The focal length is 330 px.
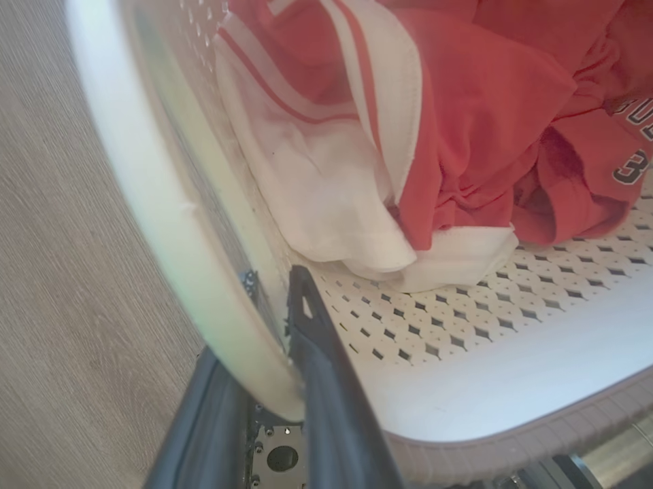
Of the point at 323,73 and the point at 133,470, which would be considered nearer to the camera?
the point at 323,73

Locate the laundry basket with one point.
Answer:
(156,204)

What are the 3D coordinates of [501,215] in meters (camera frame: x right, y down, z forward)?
(0.085, -0.014, 0.172)

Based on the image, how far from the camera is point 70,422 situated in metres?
0.39

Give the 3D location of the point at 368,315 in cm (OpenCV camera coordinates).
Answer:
(1.9, 3.3, 16.0)

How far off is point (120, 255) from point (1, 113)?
0.20m

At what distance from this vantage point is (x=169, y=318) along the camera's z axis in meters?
0.39

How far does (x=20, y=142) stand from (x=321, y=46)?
0.38m

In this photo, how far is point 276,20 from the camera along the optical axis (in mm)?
124

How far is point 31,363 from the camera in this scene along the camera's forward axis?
0.36 m

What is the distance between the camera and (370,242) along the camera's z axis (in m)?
0.15

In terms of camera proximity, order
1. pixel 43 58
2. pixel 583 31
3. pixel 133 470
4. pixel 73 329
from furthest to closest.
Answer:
pixel 133 470 → pixel 73 329 → pixel 43 58 → pixel 583 31

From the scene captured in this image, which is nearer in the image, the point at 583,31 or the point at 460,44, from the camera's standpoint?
the point at 460,44

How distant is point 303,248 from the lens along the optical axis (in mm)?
157

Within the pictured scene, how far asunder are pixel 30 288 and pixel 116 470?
0.27 m

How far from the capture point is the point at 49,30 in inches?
11.72

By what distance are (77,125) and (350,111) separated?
343mm

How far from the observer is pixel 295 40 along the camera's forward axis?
0.414ft
